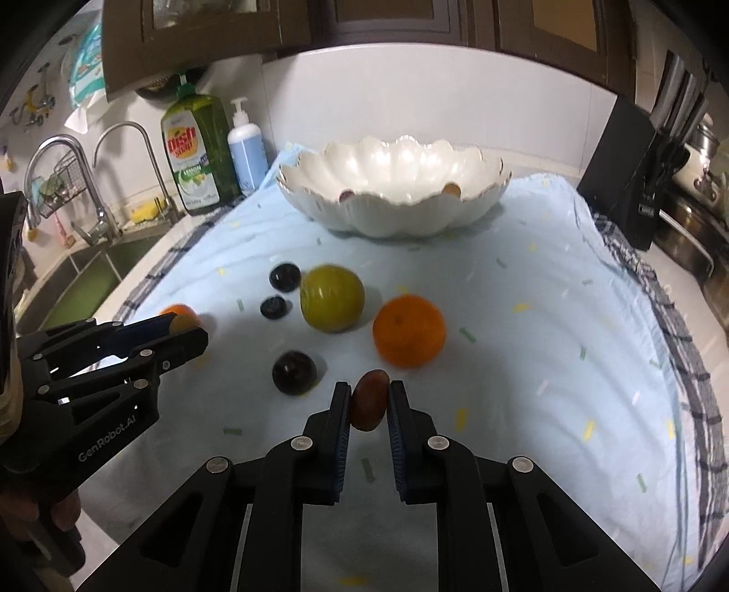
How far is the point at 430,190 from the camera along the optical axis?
366 millimetres

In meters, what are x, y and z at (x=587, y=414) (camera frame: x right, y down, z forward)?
(0.146, 0.067, 0.136)

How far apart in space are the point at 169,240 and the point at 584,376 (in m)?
0.559

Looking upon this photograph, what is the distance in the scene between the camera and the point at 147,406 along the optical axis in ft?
0.259

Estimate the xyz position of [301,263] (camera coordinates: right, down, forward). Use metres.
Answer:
(-0.066, -0.049, 0.269)

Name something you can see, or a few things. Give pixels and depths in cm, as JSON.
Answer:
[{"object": "small reddish-brown oval fruit", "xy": [369, 400], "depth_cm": 11.4}]

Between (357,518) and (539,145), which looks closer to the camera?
(357,518)

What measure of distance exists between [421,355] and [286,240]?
215 mm

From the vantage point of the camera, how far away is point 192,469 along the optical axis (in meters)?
0.129

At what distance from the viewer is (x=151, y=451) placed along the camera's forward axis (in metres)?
0.133

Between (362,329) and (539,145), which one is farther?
(539,145)

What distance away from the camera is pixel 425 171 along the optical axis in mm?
389

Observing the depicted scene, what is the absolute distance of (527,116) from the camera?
337 mm

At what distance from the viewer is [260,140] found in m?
0.383

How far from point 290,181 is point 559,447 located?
36.9 cm

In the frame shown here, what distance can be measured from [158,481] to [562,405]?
0.881 feet

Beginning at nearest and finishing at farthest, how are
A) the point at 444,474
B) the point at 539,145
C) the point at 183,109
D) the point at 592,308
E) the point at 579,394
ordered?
the point at 444,474, the point at 579,394, the point at 592,308, the point at 183,109, the point at 539,145

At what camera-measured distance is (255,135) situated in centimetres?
36.9
